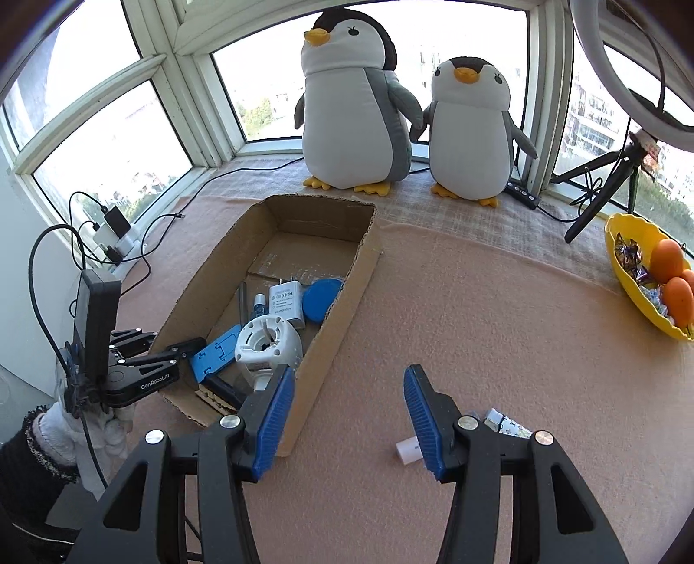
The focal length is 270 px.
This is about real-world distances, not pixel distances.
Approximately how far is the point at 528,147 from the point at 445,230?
17.5cm

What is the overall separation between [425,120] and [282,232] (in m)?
0.263

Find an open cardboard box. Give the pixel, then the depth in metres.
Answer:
[347, 298], 0.236 metres

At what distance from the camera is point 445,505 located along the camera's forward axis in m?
0.165

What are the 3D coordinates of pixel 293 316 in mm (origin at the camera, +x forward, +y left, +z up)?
(259, 53, -13)

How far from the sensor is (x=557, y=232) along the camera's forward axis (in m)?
0.293

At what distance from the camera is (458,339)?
0.245 metres

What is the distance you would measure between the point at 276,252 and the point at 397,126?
0.821 feet

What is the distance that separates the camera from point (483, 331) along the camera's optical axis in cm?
24.4

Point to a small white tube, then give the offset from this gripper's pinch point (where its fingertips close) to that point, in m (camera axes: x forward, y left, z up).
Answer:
(407, 451), offset (0.053, -0.045, -0.079)

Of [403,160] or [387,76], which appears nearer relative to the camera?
[387,76]

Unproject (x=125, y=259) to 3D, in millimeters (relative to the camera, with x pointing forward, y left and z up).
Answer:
(410, 461, 89)

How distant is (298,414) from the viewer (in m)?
0.204

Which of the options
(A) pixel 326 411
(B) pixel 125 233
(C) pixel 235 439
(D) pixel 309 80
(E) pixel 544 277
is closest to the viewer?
(C) pixel 235 439

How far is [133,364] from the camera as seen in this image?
18.8cm

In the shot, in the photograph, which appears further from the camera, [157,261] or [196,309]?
[157,261]

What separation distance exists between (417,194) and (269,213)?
0.725 ft

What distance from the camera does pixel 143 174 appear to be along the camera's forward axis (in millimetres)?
461

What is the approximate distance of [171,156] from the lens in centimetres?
50.9

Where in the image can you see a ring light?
(607, 181)
